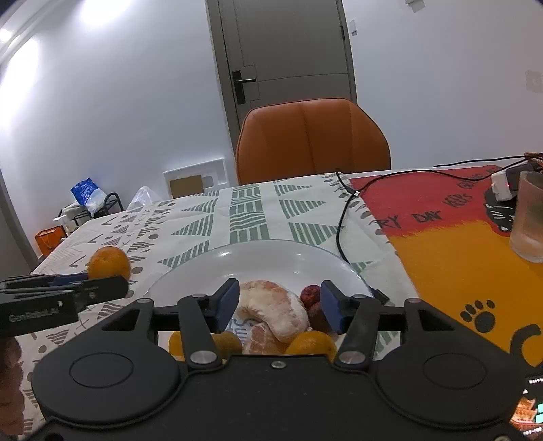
**Which of the two, the spot at (135, 175) or the plate near (272, 252), is further from the camera? Answer "absent" if you can't see it.**
spot at (135, 175)

**Does this frame include the orange chair? Answer yes or no.**
Yes.

